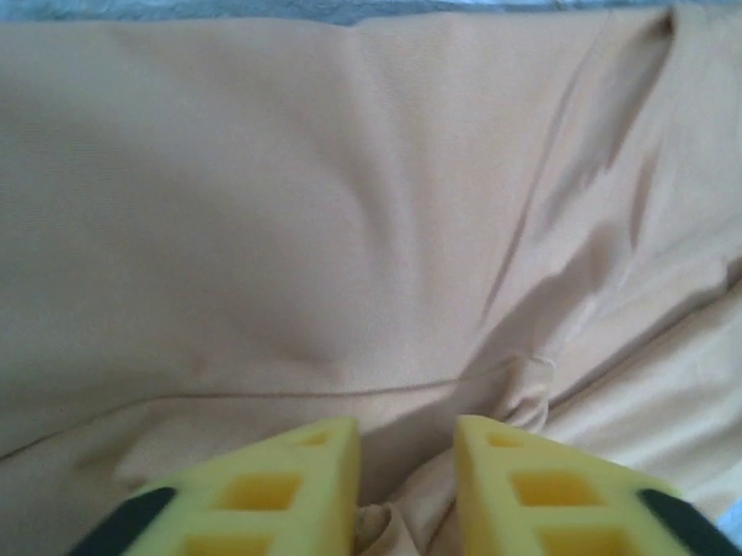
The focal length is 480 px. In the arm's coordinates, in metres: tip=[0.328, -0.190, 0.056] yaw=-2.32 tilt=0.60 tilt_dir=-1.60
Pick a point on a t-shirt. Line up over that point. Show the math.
T-shirt: pixel (371, 213)
Going straight down, the gripper lands at: (336, 383)
Gap right in the image ≈ 0.010 m
Gap up in the image ≈ 0.045 m
Image right, in the arm's axes = (cos(yaw), sin(yaw)) = (cos(-2.32), sin(-2.32)) = (-0.681, -0.732)
Image up, in the arm's axes = (-sin(yaw), cos(yaw)) = (0.732, -0.681)
Move = gap right · image right + gap up · image up = 0.010 · (-0.681, -0.732) + 0.045 · (0.732, -0.681) = (0.026, -0.038) m
Target = tip + move = (0.328, -0.190) + (0.026, -0.038) = (0.354, -0.228) m
Distance to move = √(0.026² + (-0.038)²) = 0.046 m
Lined up before the move (within 0.02 m)? 0.046 ≥ 0.02, so no
